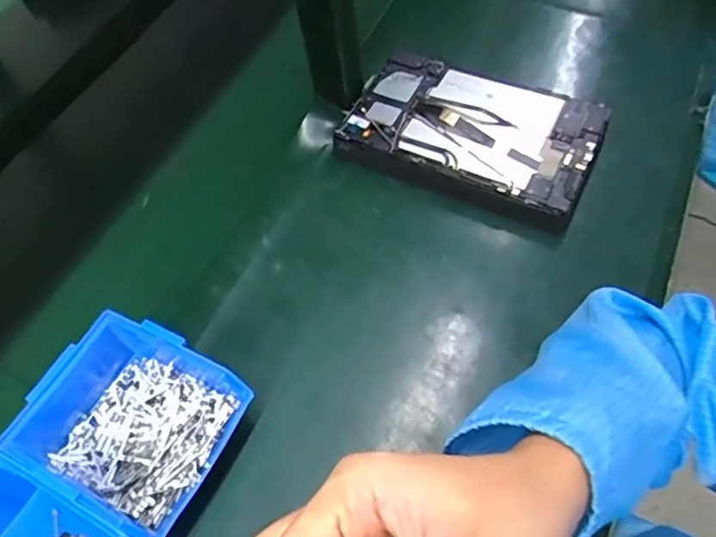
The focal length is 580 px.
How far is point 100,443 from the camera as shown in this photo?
1.456 feet

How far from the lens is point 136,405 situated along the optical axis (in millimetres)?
457

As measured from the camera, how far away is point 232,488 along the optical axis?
1.382 feet

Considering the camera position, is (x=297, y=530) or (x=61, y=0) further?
(x=61, y=0)

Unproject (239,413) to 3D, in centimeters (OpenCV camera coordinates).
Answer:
(-8.8, 10.8, 43.5)

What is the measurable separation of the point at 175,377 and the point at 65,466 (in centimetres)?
10.0

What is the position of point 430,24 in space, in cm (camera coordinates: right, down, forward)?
(11.8, -39.4, 94.4)

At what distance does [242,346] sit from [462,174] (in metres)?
0.255

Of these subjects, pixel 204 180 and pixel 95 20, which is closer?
pixel 204 180

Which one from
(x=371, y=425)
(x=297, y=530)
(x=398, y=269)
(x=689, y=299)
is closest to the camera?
(x=297, y=530)

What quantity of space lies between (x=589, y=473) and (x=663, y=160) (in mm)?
465

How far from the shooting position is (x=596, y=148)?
1.795 ft

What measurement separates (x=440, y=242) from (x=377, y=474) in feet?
1.169

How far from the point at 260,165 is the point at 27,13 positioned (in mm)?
845

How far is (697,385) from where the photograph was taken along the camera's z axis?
1.127 ft

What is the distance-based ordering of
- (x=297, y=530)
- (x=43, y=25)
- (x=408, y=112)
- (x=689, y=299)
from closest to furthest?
1. (x=297, y=530)
2. (x=689, y=299)
3. (x=408, y=112)
4. (x=43, y=25)

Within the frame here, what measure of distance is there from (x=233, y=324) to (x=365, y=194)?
7.14 inches

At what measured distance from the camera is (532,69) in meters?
0.677

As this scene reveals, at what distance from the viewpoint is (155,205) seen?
1.972 feet

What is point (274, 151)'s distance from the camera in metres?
0.606

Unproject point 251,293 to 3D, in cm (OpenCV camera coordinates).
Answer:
(-9.6, 2.3, 52.8)

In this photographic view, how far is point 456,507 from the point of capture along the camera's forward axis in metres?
0.208
